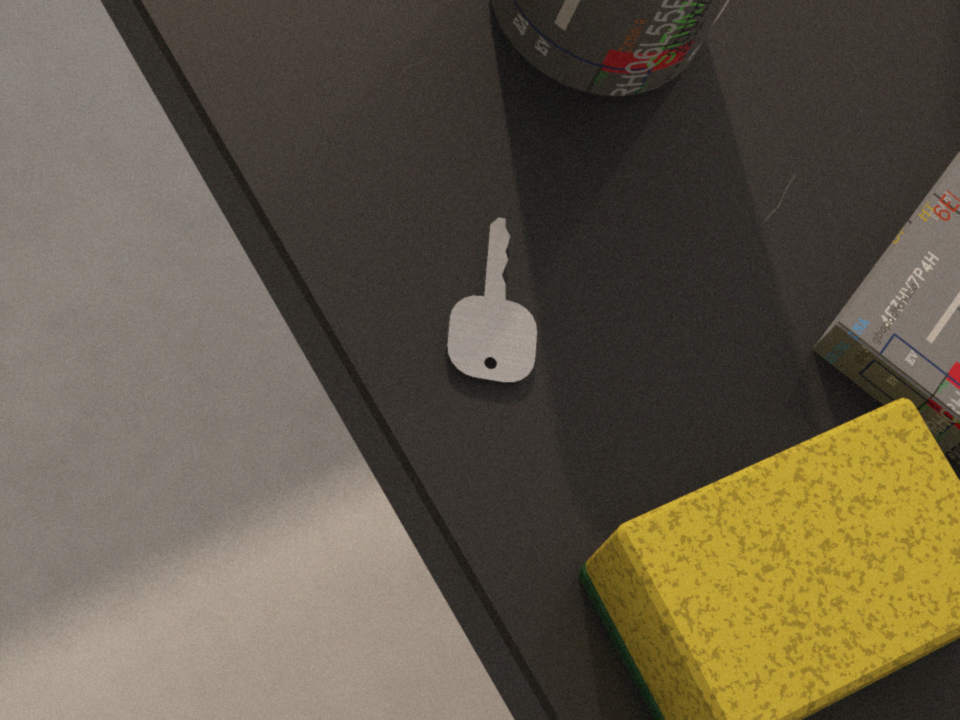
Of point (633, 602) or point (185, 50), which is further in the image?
point (185, 50)

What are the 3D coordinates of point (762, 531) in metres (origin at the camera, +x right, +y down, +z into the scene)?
(0.079, 0.048, 0.544)

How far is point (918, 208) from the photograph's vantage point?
0.650 metres

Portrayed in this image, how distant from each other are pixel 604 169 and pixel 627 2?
0.205 feet

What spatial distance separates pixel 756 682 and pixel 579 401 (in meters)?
0.109

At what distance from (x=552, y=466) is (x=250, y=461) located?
0.660 meters

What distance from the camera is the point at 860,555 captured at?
1.799 ft

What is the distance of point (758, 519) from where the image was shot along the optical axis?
1.789 feet

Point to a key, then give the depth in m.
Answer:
(491, 326), 0.592 m

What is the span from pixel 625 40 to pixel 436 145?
6.8 centimetres

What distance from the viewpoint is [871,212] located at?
64.6 centimetres

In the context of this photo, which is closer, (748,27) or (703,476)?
(703,476)

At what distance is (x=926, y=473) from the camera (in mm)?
564

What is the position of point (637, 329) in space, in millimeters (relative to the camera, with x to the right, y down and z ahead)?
(49, -9, 608)

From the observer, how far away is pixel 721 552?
1.767 feet

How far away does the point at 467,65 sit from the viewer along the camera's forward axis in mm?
631

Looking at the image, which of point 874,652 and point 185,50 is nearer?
point 874,652

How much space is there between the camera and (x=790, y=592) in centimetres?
53.9
